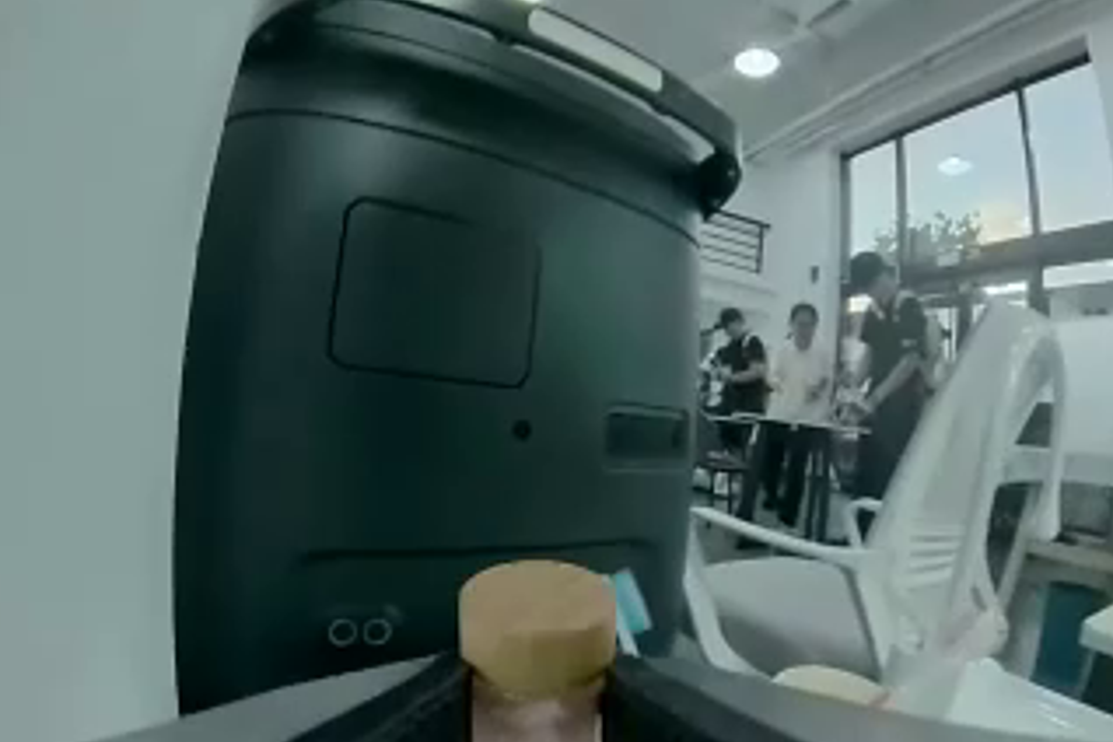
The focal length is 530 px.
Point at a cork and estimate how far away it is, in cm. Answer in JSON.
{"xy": [540, 621], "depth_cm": 10.1}
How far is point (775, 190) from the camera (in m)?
6.413
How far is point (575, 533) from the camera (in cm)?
45.5
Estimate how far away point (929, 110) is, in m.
4.566
